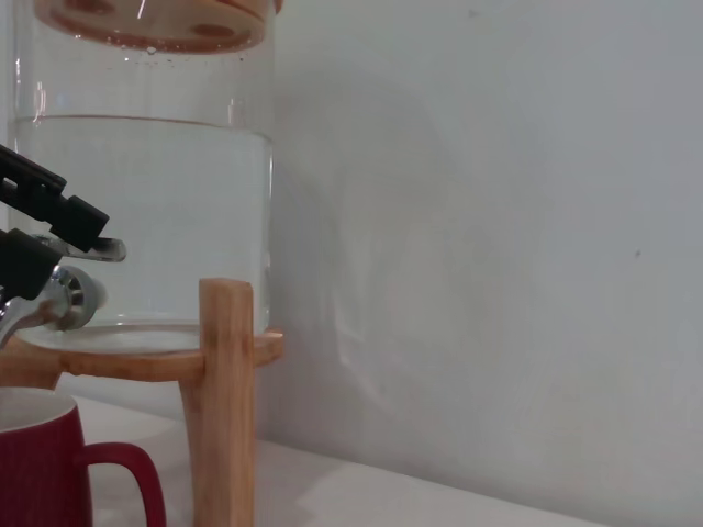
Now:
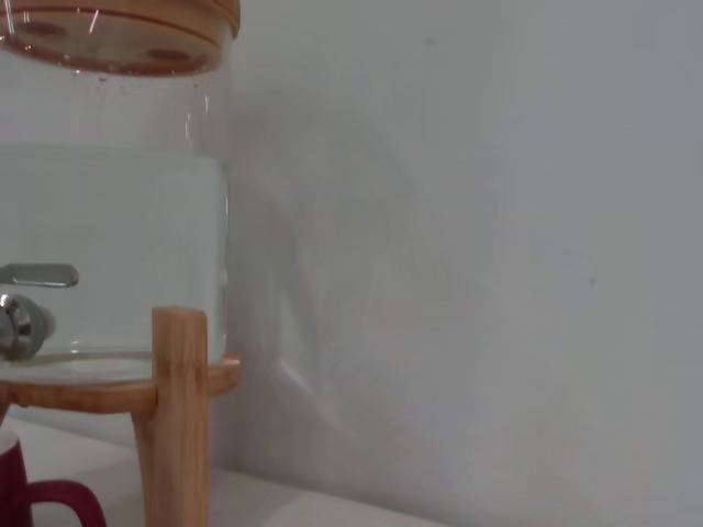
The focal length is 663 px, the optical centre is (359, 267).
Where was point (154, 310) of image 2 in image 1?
[201, 281]
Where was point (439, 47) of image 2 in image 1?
[484, 17]
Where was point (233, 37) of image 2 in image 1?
[276, 11]
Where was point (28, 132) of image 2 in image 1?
[78, 107]
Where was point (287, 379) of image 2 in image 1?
[329, 353]
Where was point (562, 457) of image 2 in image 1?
[607, 433]
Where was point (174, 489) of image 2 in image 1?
[221, 455]
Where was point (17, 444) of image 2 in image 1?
[75, 408]
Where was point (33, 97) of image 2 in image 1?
[83, 73]
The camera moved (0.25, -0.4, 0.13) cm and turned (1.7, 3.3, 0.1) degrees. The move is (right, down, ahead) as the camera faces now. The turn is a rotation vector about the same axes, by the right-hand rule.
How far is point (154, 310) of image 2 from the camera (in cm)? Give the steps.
Same point in image 1: (201, 281)
Lens distortion: small
Corrected for the turn = (201, 281) rotated by (-1.7, -3.3, -0.1) degrees = (160, 301)
Disparity in y = 301 - 310 = -9 px, too small to triangulate
Estimated depth ≈ 34.7 cm
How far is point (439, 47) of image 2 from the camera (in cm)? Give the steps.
Same point in image 1: (484, 17)
Lens distortion: small
Corrected for the turn = (484, 17) rotated by (-1.7, -3.3, -0.1) degrees = (443, 41)
Disparity in y = 41 - 47 = -6 px, too small to triangulate
Estimated depth ≈ 42.3 cm
